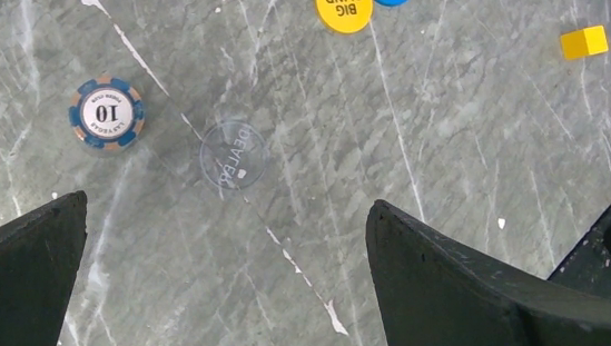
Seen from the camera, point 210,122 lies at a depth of 34.1 centimeters.
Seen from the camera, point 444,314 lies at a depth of 9.9 centimeters.
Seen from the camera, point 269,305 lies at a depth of 35.8 centimeters.
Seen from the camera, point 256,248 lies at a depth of 35.4 centimeters.
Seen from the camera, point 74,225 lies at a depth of 13.1 centimeters.
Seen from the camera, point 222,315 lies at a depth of 34.3 centimeters.
